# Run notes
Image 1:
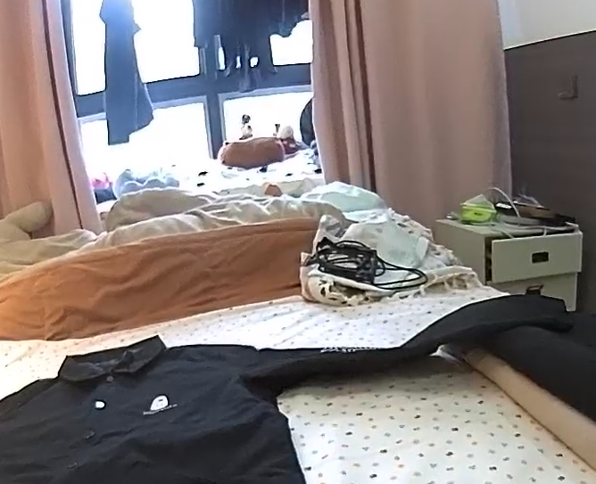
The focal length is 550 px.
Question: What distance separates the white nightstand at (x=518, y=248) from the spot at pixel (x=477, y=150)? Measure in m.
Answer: Looks like 0.59 m.

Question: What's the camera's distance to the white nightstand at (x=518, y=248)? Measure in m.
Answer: It's 1.77 m away.

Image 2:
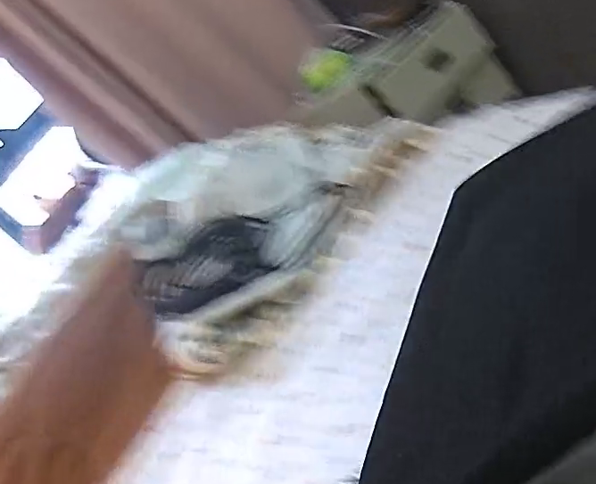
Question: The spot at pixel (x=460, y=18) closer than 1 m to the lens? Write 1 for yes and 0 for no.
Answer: 0

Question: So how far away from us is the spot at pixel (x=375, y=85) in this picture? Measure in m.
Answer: I'd say 1.18 m.

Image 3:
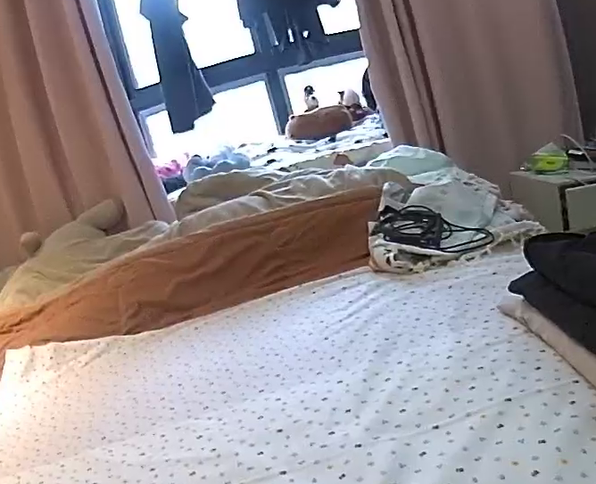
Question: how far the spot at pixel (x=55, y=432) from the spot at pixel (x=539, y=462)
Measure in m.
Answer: It's about 0.56 m.

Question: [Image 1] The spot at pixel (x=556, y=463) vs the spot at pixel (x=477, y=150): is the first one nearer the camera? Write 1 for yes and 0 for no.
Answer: 1

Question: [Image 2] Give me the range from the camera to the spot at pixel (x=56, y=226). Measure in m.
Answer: Around 2.00 m.

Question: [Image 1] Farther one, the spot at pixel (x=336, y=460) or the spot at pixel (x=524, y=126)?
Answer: The farther one is the spot at pixel (x=524, y=126).

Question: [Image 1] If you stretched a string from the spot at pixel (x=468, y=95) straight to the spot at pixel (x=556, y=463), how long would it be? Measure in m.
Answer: ~1.96 m

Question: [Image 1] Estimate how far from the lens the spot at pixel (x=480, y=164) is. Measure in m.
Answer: About 2.21 m from the camera.

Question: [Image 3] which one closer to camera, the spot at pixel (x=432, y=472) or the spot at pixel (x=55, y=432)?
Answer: The spot at pixel (x=432, y=472), by the look of it.

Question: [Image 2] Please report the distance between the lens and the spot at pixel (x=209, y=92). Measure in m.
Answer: Roughly 1.51 m from the viewpoint.

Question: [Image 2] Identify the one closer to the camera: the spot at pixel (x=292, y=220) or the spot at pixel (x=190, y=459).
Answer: Pretty sure it's the spot at pixel (x=190, y=459).

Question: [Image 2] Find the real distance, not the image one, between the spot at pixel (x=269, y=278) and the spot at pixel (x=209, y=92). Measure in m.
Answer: 1.12 m or so.

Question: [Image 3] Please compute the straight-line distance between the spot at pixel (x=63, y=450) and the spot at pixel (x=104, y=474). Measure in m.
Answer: The distance is about 0.11 m.

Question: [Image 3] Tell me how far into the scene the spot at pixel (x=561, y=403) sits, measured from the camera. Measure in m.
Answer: The spot at pixel (x=561, y=403) sits about 0.43 m away.

